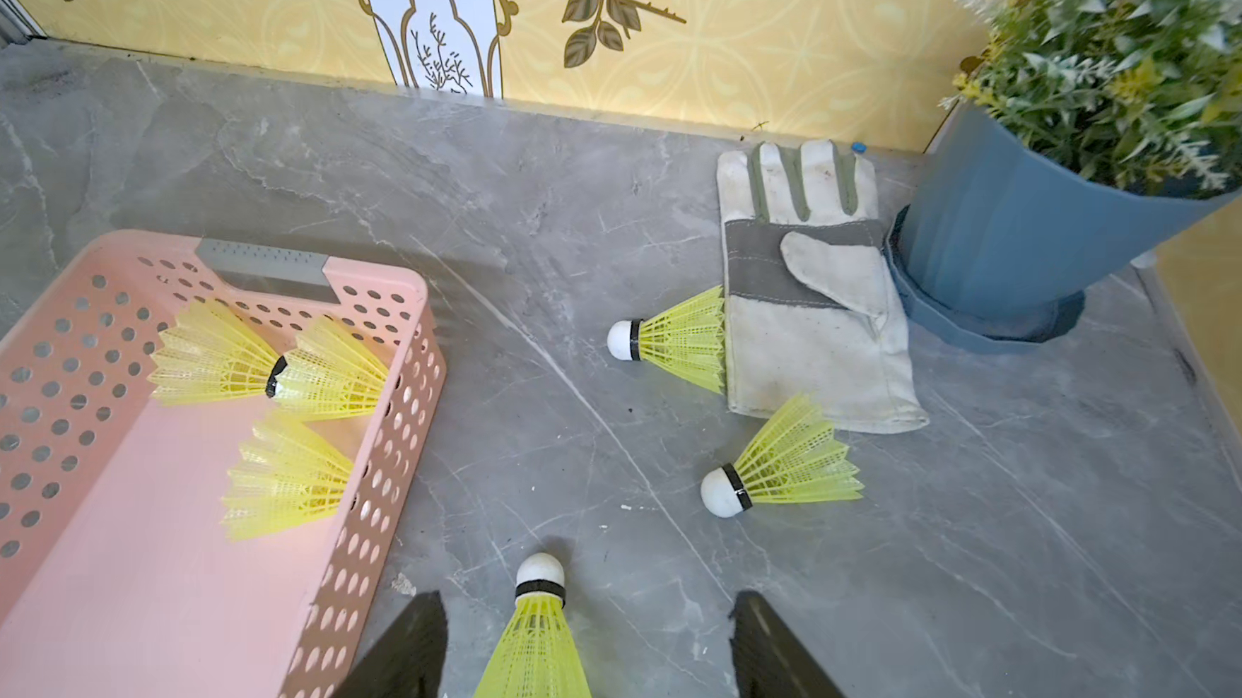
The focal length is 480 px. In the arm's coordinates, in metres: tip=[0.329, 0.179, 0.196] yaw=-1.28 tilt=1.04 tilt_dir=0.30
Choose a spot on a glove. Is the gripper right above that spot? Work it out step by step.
Glove: at (809, 315)
Where the gripper would land: (584, 655)
Gap right in the picture ≈ 0.168 m
Gap up in the picture ≈ 0.206 m
Picture right, in the arm's axes = (cos(yaw), sin(yaw)) = (cos(-1.28), sin(-1.28)) = (0.287, -0.958)
Picture up, in the arm's axes = (-sin(yaw), cos(yaw)) = (0.958, 0.287)
Move = gap right · picture right + gap up · picture up = 0.168 · (0.287, -0.958) + 0.206 · (0.958, 0.287) = (0.246, -0.102) m
Goal = tip + move = (0.329, 0.179) + (0.246, -0.102) = (0.575, 0.077) m
Distance to move = √(0.246² + (-0.102)²) = 0.266 m
Lined up (within 0.02 m)? 0.266 ≥ 0.02, so no
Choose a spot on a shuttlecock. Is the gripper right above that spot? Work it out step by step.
Shuttlecock: at (536, 675)
Where the gripper would land: (584, 655)
Gap right in the picture ≈ -0.023 m
Gap up in the picture ≈ -0.009 m
Picture right, in the arm's axes = (cos(yaw), sin(yaw)) = (cos(-1.28), sin(-1.28)) = (0.287, -0.958)
Picture up, in the arm's axes = (-sin(yaw), cos(yaw)) = (0.958, 0.287)
Move = gap right · picture right + gap up · picture up = -0.023 · (0.287, -0.958) + (-0.009) · (0.958, 0.287) = (-0.015, 0.019) m
Goal = tip + move = (0.329, 0.179) + (-0.015, 0.019) = (0.314, 0.198) m
Distance to move = √((-0.015)² + 0.019²) = 0.024 m
Lined up (within 0.02 m)? 0.024 ≥ 0.02, so no
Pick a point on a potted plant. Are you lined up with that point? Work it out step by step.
Potted plant: at (1000, 249)
Where the gripper would land: (584, 655)
Gap right in the picture ≈ 0.258 m
Gap up in the picture ≈ 0.203 m
Picture right, in the arm's axes = (cos(yaw), sin(yaw)) = (cos(-1.28), sin(-1.28)) = (0.287, -0.958)
Picture up, in the arm's axes = (-sin(yaw), cos(yaw)) = (0.958, 0.287)
Move = gap right · picture right + gap up · picture up = 0.258 · (0.287, -0.958) + 0.203 · (0.958, 0.287) = (0.269, -0.189) m
Goal = tip + move = (0.329, 0.179) + (0.269, -0.189) = (0.598, -0.010) m
Distance to move = √(0.269² + (-0.189)²) = 0.329 m
Lined up (within 0.02 m)? 0.329 ≥ 0.02, so no
